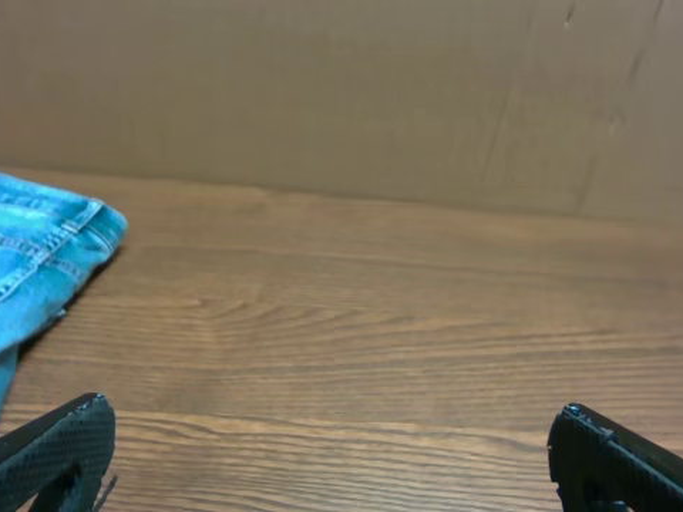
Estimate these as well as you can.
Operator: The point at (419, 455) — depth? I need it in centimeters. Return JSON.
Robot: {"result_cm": 28.5}
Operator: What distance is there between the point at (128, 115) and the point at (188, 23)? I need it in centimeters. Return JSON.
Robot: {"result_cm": 13.5}
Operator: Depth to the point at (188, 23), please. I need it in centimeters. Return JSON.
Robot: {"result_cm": 50.5}
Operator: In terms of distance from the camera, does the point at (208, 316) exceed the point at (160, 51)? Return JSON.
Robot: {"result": false}
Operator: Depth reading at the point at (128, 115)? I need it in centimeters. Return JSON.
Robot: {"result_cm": 55.7}
